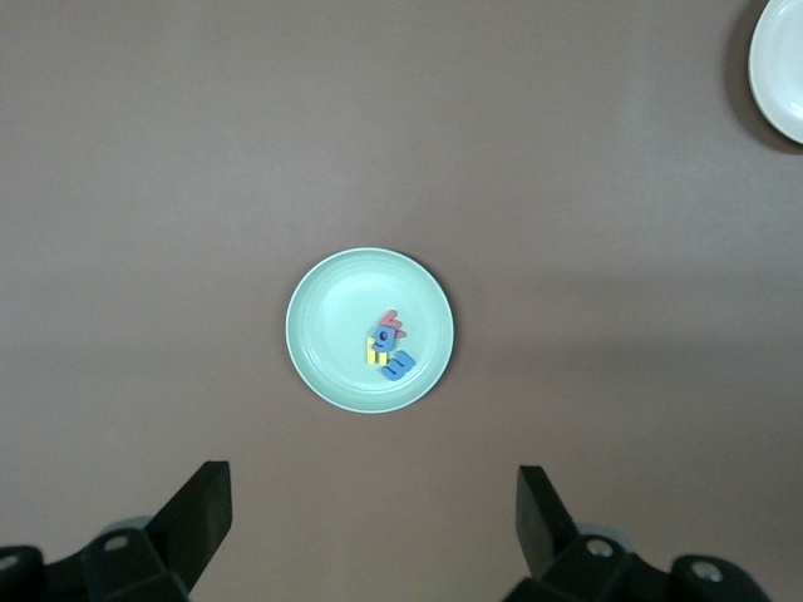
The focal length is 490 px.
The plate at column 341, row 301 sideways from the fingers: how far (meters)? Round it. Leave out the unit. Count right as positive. -0.07
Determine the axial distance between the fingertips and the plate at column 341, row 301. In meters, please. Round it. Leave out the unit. 0.43
